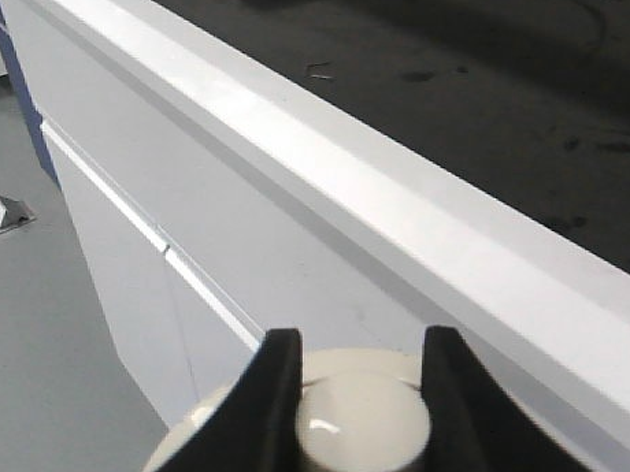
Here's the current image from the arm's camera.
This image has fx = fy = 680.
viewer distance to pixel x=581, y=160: 403 mm
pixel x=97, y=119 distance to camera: 705 mm
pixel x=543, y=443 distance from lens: 82 mm
